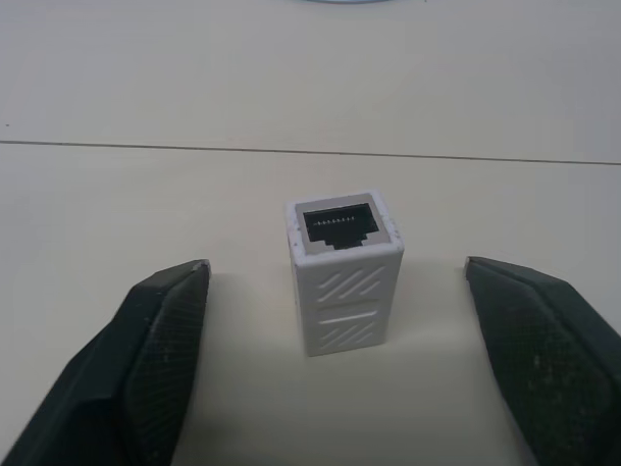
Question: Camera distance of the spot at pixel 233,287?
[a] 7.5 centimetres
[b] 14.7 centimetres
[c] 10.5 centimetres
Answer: [c] 10.5 centimetres

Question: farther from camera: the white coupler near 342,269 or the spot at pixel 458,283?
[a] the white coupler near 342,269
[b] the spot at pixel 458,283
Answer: [b] the spot at pixel 458,283

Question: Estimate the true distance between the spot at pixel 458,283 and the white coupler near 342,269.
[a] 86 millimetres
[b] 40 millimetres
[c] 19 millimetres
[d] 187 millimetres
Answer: [b] 40 millimetres

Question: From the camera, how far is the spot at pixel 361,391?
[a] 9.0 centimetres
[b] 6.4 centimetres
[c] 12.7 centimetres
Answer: [a] 9.0 centimetres

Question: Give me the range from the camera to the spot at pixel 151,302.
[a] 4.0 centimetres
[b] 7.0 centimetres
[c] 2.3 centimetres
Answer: [b] 7.0 centimetres

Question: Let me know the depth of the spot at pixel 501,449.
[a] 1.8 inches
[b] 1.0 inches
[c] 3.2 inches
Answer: [c] 3.2 inches

